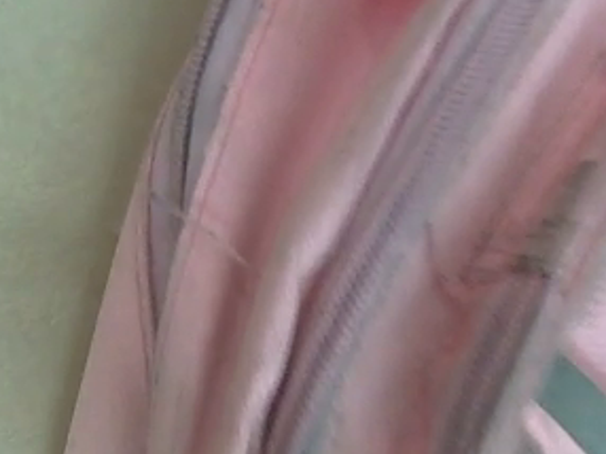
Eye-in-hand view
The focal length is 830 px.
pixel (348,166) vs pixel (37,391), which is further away In this photo, of pixel (348,166) and pixel (37,391), the more distant one is pixel (37,391).
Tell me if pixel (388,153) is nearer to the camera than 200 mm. yes
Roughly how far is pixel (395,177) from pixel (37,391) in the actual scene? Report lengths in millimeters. The distance of pixel (395,177) from pixel (37,391) is about 90 mm.
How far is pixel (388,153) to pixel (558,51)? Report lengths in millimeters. The vector from pixel (388,153) to pixel (558,51) has a length of 37 mm.
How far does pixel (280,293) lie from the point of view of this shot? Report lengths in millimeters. Pixel (280,293) has a depth from the camera of 134 mm.
